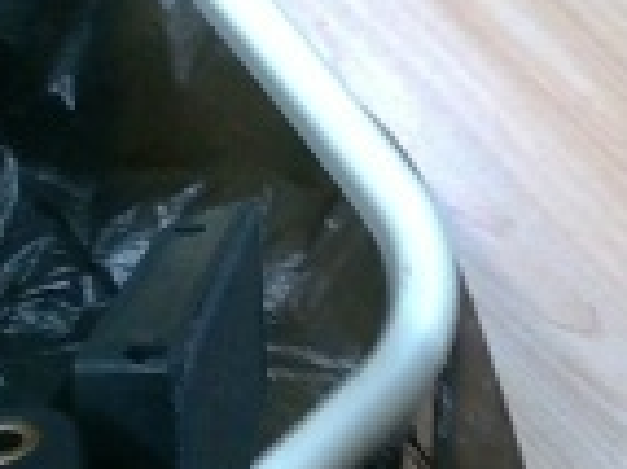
The estimated depth of the surface at <440, 124> from the camera is 321 mm.
The estimated depth of the surface at <537, 396> from the camera is 285 mm.
The estimated depth of the surface at <515, 6> from the camera is 341 mm.
The estimated depth of the surface at <480, 282> from the camera is 299 mm.
The estimated depth of the surface at <458, 15> from the camera is 339 mm.
The estimated depth of the surface at <541, 28> from the camera is 338 mm.
The camera is separated from the surface at <195, 247> by 94 mm.
The straight-line distance between the surface at <537, 396> and the surface at <480, 282> is 40 mm.
